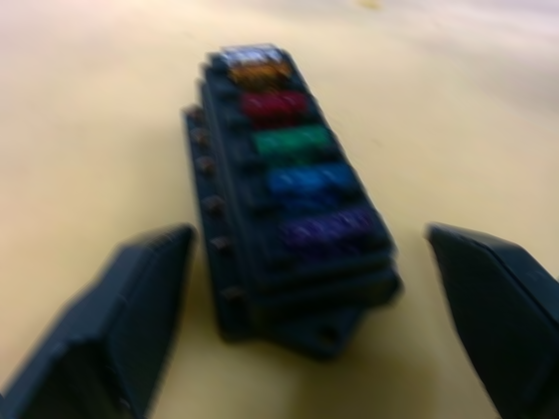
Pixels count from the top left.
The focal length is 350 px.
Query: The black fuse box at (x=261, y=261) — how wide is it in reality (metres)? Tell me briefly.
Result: It measures about 0.050 meters.
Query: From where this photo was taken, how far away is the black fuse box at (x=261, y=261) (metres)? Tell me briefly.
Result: I'd estimate 0.079 meters.
